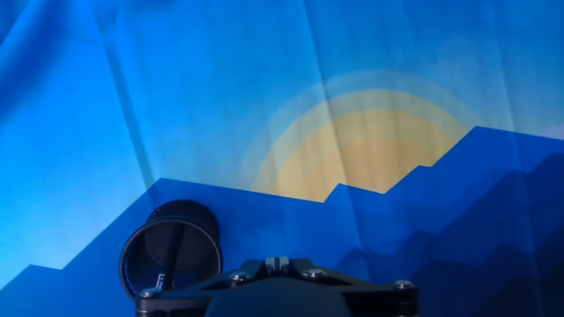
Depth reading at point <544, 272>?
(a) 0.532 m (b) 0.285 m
a

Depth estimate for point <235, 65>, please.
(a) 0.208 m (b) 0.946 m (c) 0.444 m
c

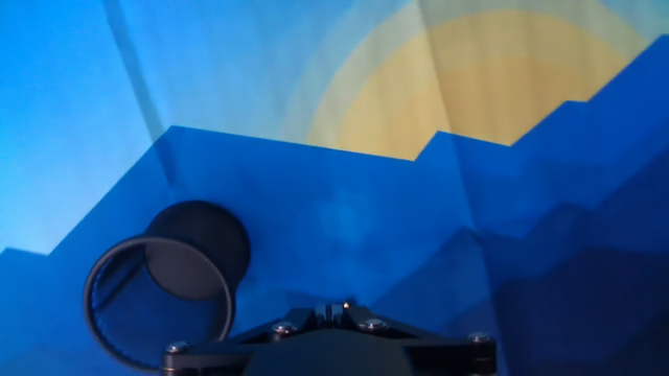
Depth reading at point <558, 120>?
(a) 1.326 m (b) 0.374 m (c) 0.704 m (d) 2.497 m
b

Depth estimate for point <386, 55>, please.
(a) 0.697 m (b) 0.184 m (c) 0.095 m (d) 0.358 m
d

